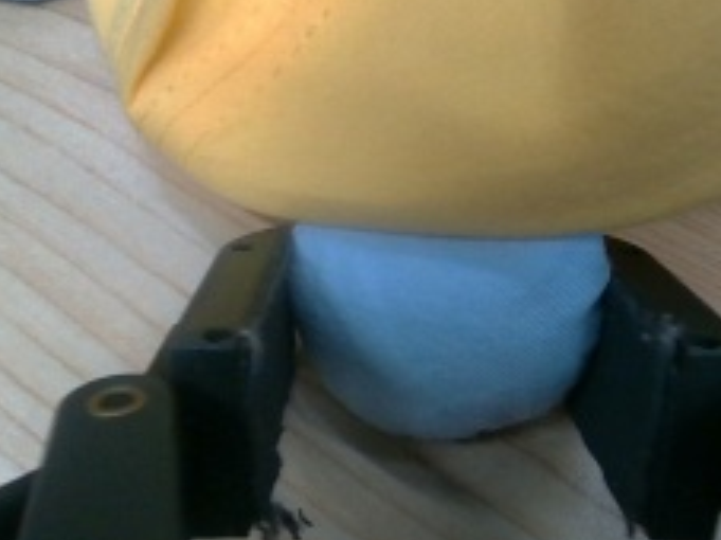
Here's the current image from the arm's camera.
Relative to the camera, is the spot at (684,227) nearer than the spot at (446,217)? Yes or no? no
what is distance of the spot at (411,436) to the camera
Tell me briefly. Depth: 4.2 inches.
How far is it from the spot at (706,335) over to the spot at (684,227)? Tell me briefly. About 2.3 inches, straight-line.
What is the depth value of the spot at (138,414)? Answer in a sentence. It's 2.6 inches away.
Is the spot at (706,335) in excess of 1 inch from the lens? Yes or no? yes
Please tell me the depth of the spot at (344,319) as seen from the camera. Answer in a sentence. That's 3.2 inches.
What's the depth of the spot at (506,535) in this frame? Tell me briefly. Around 4.0 inches.
